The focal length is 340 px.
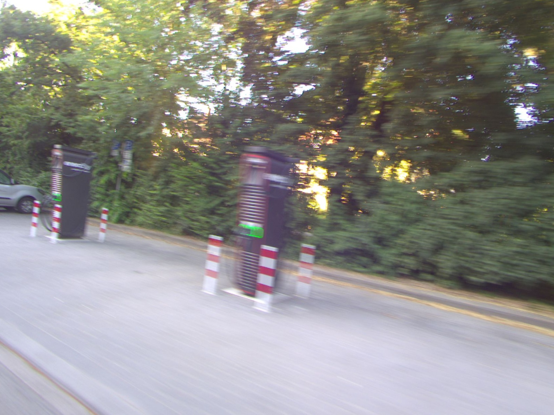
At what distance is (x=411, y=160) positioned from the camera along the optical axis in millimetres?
8682

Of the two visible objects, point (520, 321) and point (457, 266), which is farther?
point (457, 266)

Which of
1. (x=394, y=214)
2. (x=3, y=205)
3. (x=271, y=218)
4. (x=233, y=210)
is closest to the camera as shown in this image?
(x=271, y=218)

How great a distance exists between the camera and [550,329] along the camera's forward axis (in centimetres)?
564

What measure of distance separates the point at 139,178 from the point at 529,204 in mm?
12397

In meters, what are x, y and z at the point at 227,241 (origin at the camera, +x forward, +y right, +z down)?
(11.05, -1.59, 1.06)

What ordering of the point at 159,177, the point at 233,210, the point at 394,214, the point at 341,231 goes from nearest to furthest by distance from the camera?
the point at 394,214
the point at 341,231
the point at 233,210
the point at 159,177

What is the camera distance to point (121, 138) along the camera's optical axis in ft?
45.0

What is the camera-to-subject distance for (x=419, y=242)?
7.67 meters

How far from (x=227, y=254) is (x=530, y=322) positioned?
7008 mm

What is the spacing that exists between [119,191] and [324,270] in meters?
9.72

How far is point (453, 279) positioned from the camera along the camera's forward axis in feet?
24.7

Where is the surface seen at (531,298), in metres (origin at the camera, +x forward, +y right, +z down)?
(7.08, 5.41, 1.87)

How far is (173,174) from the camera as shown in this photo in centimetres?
1215

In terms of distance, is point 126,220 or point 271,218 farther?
point 126,220

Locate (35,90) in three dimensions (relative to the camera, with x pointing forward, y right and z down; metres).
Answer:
(17.27, -11.88, -5.56)

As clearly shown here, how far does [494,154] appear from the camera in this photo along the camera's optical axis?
7.29 m

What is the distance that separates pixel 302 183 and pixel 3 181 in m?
11.7

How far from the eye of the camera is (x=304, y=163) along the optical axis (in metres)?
9.70

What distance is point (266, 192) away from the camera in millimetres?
5486

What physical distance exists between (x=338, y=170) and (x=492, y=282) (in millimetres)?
5270

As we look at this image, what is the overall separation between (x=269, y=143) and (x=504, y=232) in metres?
6.20
